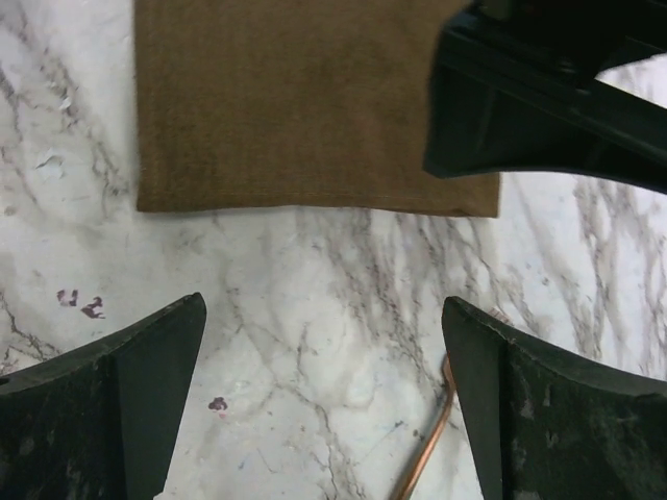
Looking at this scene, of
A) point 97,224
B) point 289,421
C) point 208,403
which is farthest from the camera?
point 289,421

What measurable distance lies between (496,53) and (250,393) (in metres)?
0.197

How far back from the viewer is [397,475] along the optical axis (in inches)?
10.64

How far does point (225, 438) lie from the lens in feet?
0.718

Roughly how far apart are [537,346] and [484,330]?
0.57 inches

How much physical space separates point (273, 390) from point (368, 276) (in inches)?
3.52

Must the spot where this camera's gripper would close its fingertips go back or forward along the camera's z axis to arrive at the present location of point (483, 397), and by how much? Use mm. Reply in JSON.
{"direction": "back", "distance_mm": 42}

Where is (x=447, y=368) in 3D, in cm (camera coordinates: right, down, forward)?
(7.8, 8.1, 28.8)

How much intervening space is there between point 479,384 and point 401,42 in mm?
232

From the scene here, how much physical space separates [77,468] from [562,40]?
0.167m

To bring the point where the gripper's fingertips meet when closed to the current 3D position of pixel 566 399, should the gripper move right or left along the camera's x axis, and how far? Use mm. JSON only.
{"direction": "right", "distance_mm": 44}

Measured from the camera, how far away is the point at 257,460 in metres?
0.227

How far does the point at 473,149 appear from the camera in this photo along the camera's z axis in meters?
0.173

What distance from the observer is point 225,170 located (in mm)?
209

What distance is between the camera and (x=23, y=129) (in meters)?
0.179

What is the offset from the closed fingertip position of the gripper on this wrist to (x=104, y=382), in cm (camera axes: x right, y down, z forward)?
(-4.4, 0.8, -6.2)

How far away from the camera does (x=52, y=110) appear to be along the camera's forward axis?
0.605 ft

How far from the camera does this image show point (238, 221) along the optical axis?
0.224 metres

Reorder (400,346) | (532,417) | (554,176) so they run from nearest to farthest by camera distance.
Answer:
(532,417), (400,346), (554,176)

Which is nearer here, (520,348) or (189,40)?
(520,348)

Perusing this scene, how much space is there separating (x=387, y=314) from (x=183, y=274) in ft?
0.424

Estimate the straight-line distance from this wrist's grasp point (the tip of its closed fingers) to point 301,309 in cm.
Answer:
9.4

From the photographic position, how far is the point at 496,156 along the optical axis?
16.9 cm

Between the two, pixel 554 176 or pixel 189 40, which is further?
pixel 554 176

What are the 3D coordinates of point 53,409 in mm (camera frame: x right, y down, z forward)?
(-50, 28, 71)

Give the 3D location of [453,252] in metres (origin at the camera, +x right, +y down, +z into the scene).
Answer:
(0.085, 0.000, 0.296)

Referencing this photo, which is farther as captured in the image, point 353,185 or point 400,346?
point 400,346
